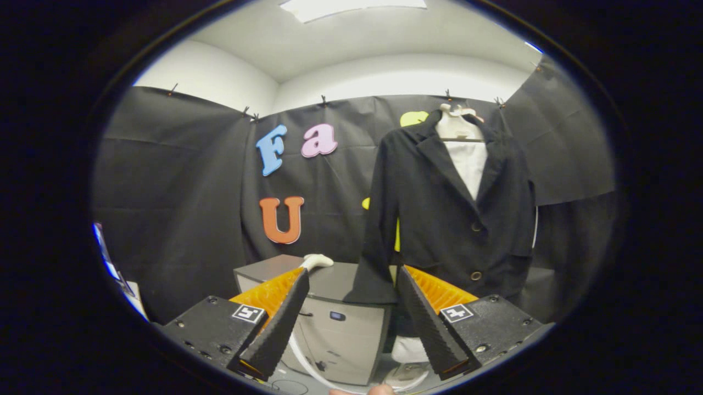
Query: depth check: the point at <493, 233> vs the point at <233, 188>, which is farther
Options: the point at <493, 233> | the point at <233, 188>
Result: the point at <233, 188>
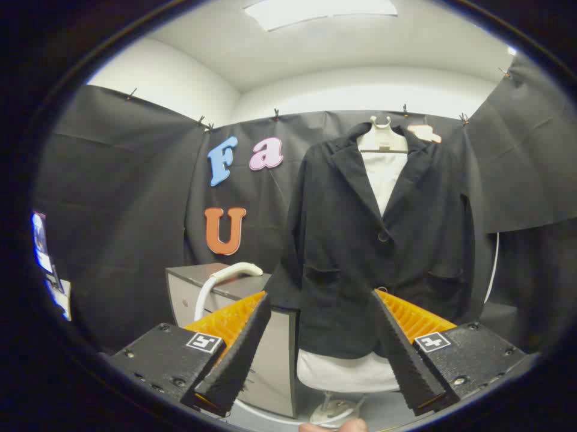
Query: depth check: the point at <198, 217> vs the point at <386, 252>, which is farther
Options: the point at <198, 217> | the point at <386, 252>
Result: the point at <198, 217>
